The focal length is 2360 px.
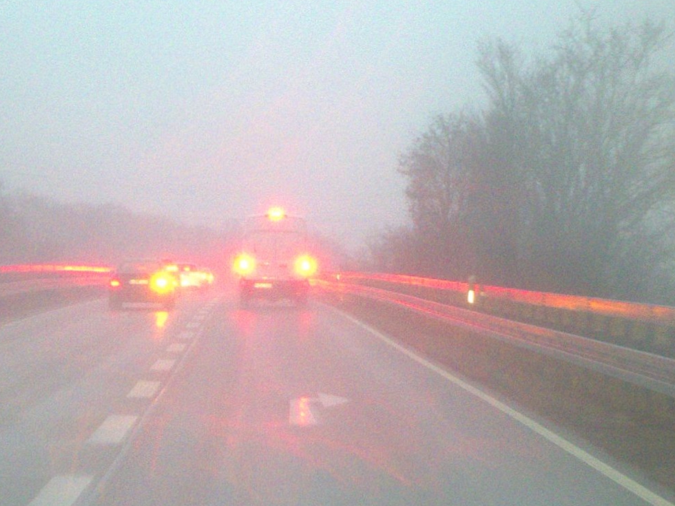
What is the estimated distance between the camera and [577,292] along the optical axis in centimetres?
1940

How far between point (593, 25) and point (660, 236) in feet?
5.92

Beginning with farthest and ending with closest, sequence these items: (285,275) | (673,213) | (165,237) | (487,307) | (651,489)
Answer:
(285,275) → (165,237) → (487,307) → (673,213) → (651,489)

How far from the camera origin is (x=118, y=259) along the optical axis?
63.0 m

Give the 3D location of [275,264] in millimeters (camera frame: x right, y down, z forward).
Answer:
(-1788, 315, 67607)

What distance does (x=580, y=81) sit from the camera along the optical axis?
19.4 metres

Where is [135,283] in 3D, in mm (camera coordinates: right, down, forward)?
(-5402, 805, 63003)

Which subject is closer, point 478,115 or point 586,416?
point 478,115

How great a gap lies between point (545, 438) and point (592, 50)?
3177 mm

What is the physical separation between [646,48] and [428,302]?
18.7m

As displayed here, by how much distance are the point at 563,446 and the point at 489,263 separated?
1853 centimetres

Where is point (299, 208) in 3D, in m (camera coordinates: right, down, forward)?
(-1.09, -1.26, 67.79)

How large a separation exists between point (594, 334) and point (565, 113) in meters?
1.83

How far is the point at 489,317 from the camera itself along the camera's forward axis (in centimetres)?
3780

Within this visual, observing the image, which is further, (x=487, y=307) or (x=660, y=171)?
(x=487, y=307)

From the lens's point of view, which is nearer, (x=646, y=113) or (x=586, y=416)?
(x=646, y=113)

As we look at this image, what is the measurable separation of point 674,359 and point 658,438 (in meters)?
0.68

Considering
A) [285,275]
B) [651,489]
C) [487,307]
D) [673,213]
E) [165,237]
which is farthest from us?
[285,275]

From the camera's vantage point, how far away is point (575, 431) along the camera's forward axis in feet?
66.1

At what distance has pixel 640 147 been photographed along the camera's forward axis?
19410mm

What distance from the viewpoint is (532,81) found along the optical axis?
19429 millimetres

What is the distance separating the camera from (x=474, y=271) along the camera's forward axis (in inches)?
1484

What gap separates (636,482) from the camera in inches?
639
